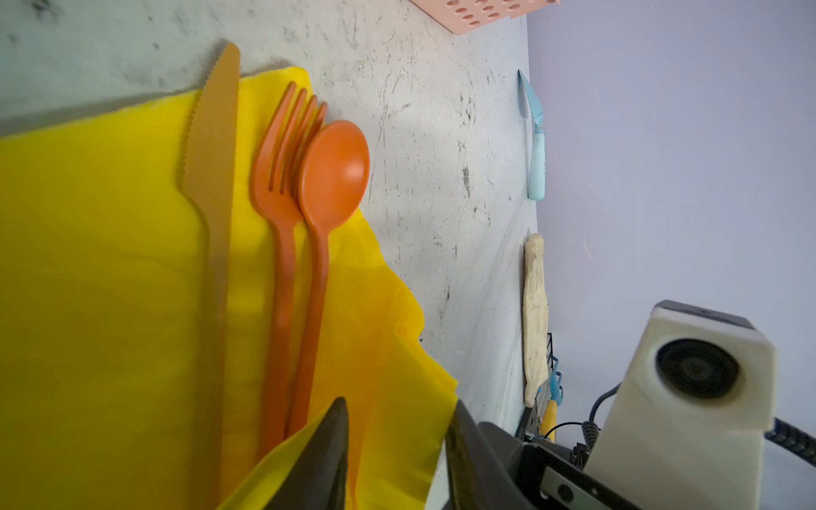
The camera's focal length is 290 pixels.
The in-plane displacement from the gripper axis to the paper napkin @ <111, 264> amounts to 7.5 centimetres to the left and 5.1 centimetres up.
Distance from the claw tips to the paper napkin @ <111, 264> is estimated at 9.1 centimetres.
